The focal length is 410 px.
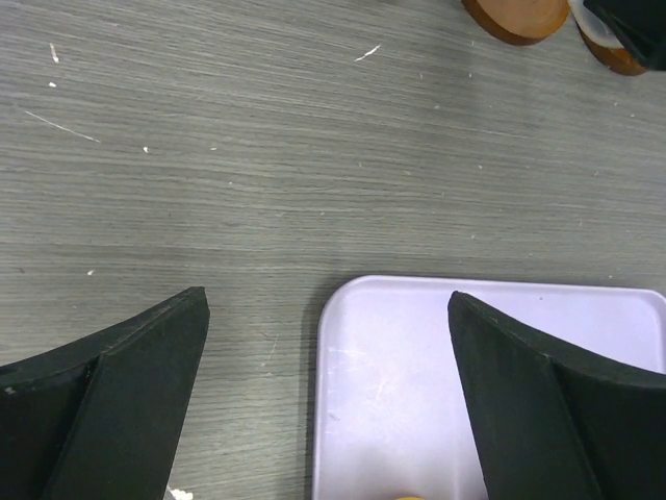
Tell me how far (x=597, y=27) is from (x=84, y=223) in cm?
41.8

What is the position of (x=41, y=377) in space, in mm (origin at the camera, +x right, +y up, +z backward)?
(-49, -21, -67)

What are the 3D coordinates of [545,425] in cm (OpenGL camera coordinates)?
(4.3, -3.5, -8.2)

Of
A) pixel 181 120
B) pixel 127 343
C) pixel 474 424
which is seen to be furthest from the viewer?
pixel 181 120

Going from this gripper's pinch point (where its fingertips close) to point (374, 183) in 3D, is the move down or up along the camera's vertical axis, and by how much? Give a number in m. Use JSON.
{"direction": "up", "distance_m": 0.062}

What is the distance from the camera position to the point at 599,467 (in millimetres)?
68

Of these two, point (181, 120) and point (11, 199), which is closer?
point (11, 199)

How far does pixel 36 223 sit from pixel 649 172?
46.3 centimetres

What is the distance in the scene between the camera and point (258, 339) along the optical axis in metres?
0.234

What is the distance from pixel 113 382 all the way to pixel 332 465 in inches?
7.37

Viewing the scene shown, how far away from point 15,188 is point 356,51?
21.7cm

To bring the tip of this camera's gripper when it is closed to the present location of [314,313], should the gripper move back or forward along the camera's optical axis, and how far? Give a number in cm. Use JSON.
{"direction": "forward", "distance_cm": 9.7}

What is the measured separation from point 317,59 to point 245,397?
214 millimetres

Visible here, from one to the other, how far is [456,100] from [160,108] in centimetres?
20.3

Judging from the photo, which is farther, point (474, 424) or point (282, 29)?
point (282, 29)

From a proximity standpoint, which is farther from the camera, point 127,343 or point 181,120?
point 181,120

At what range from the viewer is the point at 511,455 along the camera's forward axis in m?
0.097

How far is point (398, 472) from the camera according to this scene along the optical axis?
0.822 ft

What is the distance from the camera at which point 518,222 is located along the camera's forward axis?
12.02 inches

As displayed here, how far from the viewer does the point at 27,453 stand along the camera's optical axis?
0.207 feet

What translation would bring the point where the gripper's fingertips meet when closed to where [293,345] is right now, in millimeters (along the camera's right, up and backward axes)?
(-21, -38, -91)

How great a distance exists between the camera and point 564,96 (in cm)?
33.5

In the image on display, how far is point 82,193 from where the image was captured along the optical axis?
0.698 feet

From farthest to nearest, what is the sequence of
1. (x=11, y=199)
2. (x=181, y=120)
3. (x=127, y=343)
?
1. (x=181, y=120)
2. (x=11, y=199)
3. (x=127, y=343)

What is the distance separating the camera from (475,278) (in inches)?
11.30

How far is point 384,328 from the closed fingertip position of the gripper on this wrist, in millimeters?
118

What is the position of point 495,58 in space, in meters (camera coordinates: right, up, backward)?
(0.126, 0.150, -0.315)
